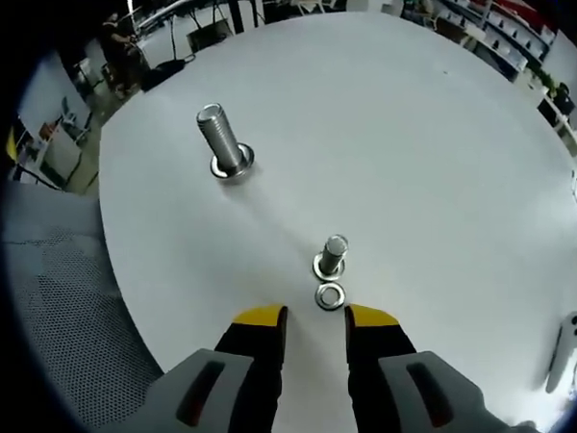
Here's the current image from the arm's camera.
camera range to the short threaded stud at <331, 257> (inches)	3.2
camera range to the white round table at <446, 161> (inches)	6.1
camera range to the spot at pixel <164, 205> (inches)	6.5
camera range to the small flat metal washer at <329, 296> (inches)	4.9
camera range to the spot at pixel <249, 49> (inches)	11.7
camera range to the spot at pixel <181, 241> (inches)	5.9
